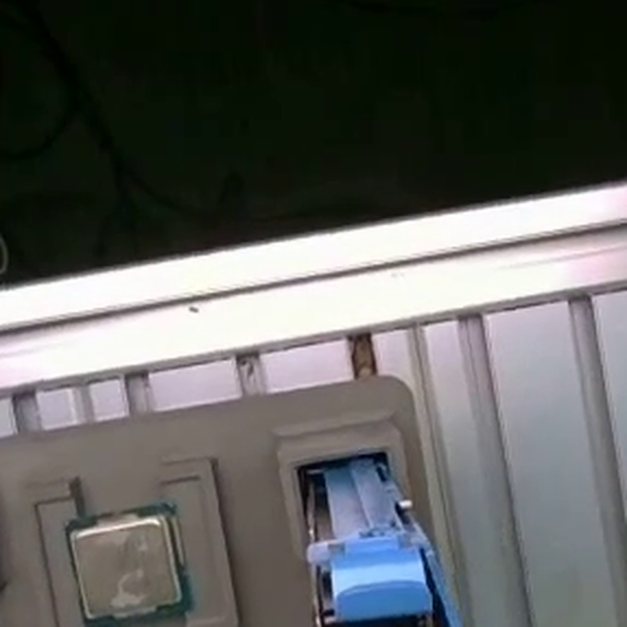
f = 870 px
What does the processor chip measure across in cm? 3.4 centimeters.
In this picture, how far from the camera is the processor chip in cm? 28.3 centimeters.
